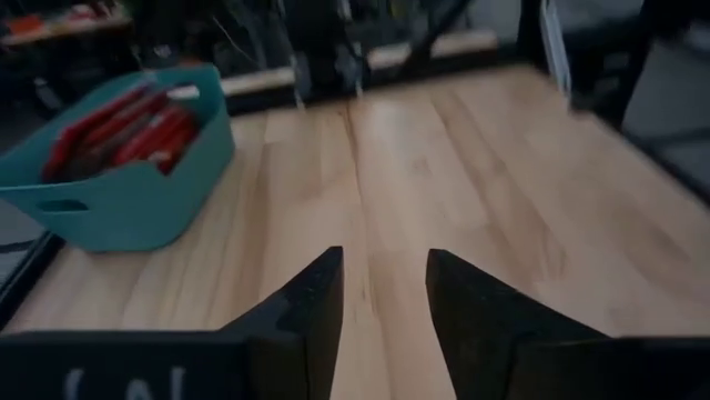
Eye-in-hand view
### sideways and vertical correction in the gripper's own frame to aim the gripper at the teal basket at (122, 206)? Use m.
Left: 0.251 meters; down: 0.072 meters

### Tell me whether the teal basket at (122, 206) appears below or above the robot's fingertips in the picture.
Above

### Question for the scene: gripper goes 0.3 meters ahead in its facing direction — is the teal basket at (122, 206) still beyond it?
No

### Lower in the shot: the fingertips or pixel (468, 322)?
Pixel (468, 322)

